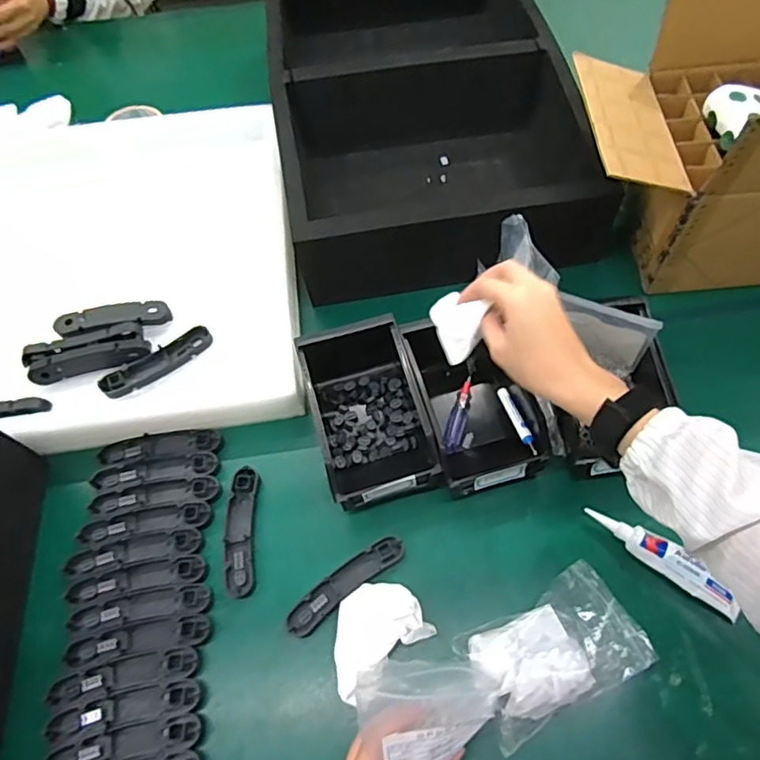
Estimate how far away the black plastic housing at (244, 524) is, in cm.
55.0
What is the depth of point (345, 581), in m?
0.52
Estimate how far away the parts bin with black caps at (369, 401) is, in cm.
57.6
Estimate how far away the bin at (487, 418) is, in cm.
58.3
